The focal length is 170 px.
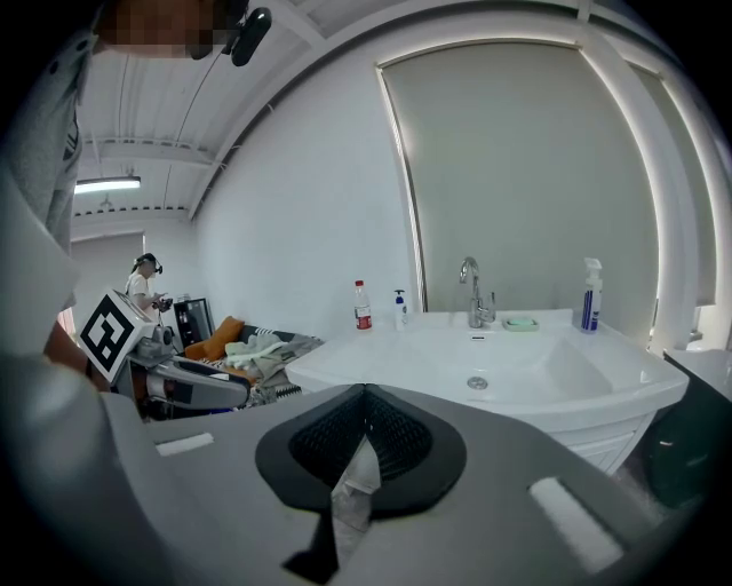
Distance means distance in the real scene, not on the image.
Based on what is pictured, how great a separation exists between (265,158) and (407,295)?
1.55m

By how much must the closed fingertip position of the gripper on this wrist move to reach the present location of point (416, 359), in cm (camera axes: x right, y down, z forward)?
(13.8, 11.8, 32.8)

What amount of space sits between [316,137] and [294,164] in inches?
8.84

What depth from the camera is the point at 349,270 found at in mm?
873

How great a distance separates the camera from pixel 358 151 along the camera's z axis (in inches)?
28.73

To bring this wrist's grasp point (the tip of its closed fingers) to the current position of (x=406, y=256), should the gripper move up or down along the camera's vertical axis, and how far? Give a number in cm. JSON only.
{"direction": "up", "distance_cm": 22.2}

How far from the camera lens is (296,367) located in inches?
16.96

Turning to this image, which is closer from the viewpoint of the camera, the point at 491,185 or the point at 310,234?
the point at 491,185

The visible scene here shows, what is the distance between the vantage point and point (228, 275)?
166.9 centimetres

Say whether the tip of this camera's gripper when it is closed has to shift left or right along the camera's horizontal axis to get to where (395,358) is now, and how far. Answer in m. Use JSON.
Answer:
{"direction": "right", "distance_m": 0.082}

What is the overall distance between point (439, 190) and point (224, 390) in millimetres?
1007

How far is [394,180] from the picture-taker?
686mm

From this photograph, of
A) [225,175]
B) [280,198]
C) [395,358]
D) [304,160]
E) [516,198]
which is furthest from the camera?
[225,175]

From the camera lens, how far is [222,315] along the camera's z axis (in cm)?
200.6

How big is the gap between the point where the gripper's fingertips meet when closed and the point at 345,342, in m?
0.51

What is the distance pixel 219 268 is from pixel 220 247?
27.6 cm

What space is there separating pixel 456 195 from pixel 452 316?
1.907 ft

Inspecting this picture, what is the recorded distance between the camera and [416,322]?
705mm

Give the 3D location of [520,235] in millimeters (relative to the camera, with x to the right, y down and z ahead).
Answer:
(699, -277, 610)

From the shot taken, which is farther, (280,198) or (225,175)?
(225,175)

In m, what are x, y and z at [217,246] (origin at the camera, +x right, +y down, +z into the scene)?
(-1.906, -0.628, 1.750)

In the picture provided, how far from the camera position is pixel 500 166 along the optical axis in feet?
1.89

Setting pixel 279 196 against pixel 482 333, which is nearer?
pixel 482 333

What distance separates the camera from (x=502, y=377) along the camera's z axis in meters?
0.31

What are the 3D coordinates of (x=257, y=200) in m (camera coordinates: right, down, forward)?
(-0.903, -0.784, 1.178)

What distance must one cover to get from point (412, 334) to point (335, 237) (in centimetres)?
62.0

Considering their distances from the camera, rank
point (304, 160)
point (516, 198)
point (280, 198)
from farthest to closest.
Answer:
point (280, 198)
point (304, 160)
point (516, 198)
